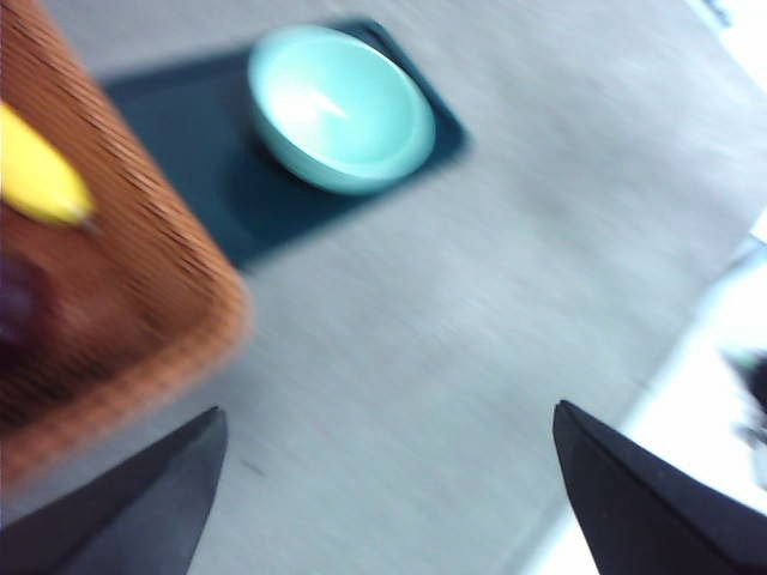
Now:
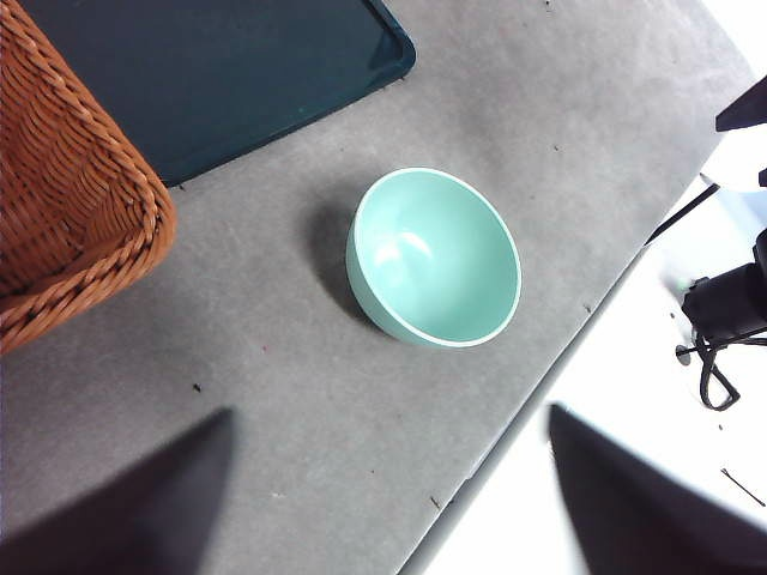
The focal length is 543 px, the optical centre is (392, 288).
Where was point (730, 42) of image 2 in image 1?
out of view
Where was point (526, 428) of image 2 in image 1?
hidden
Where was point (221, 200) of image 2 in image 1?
[285, 285]
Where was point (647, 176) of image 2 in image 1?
[704, 249]
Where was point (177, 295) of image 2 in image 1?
[244, 380]
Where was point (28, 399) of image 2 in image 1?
hidden
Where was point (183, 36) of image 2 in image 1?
[255, 133]
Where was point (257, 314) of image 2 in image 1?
[317, 398]
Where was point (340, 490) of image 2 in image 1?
out of view
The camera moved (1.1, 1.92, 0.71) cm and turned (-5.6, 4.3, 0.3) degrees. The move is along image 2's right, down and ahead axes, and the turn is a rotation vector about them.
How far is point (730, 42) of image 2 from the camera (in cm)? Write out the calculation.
Same point in image 1: out of view, so can't triangulate
Depth ≈ 80.2 cm
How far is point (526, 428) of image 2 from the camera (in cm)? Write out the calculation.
Same point in image 1: hidden, so can't triangulate
Depth ≈ 38.7 cm
